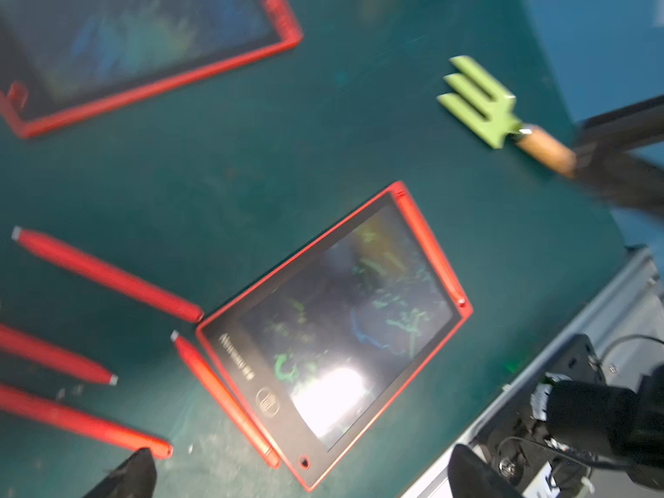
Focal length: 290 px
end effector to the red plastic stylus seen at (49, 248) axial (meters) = 0.109
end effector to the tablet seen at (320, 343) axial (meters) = 0.129
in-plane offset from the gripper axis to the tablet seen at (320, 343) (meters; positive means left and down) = -0.015, 0.058
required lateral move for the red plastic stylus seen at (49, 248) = left
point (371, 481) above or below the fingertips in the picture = below
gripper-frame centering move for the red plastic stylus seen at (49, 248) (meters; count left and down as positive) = 0.156, -0.026
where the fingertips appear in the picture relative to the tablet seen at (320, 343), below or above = below
